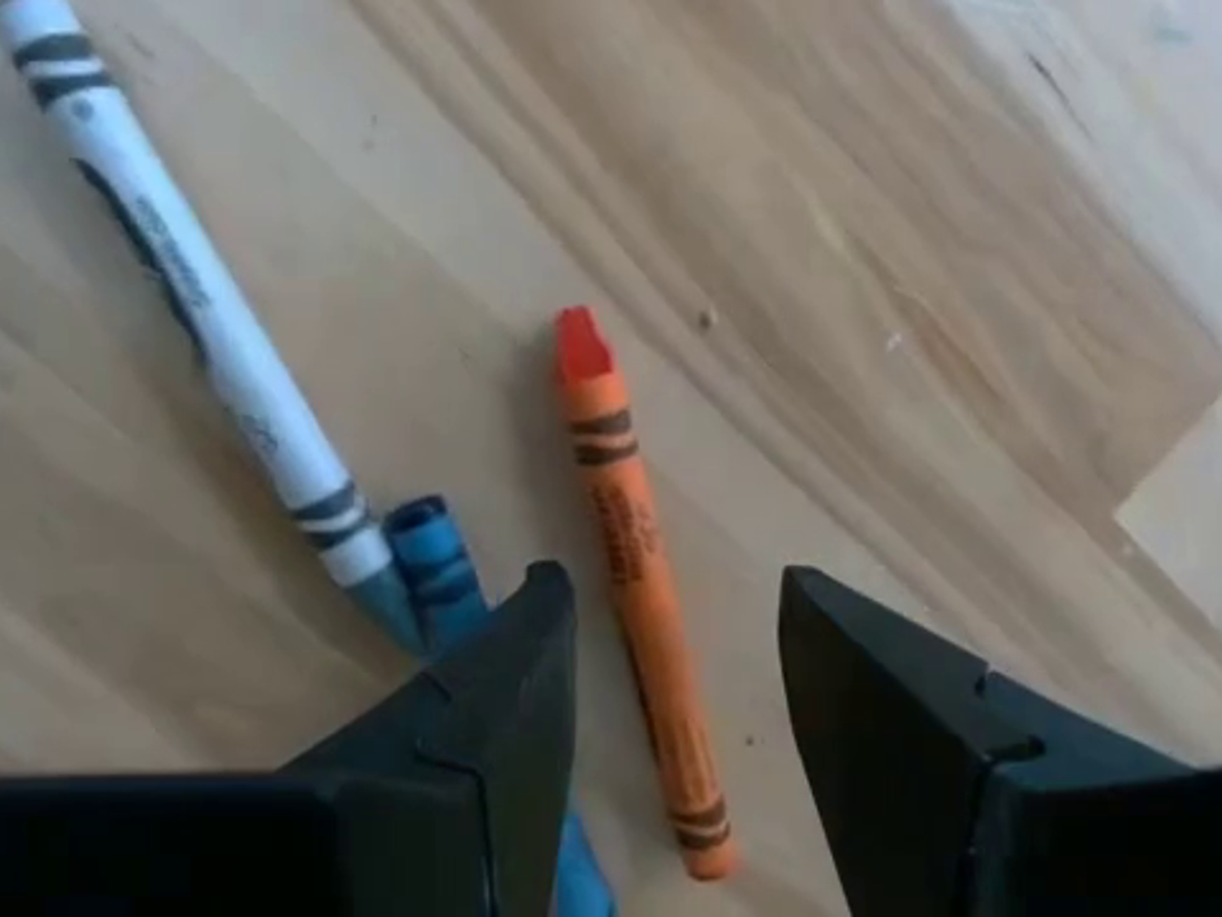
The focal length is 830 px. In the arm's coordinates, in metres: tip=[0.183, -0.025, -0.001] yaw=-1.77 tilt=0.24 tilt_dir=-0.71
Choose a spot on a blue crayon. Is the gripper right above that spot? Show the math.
Blue crayon: pixel (426, 538)
Going straight down, the gripper lands at: (679, 577)
Offset right in the picture ≈ -0.035 m
Offset up in the picture ≈ 0.008 m
Picture right, in the arm's axes = (cos(yaw), sin(yaw)) = (cos(-1.77), sin(-1.77)) = (-0.198, -0.980)
Picture up, in the arm's axes = (-sin(yaw), cos(yaw)) = (0.980, -0.198)
Move = offset right × picture right + offset up × picture up = -0.035 × (-0.198, -0.980) + 0.008 × (0.980, -0.198) = (0.015, 0.033) m
New position = tip + move = (0.183, -0.025) + (0.015, 0.033) = (0.198, 0.008) m
Length of the move = √(0.015² + 0.033²) = 0.036 m
Lined up (within 0.02 m)? 0.036 ≥ 0.02, so no
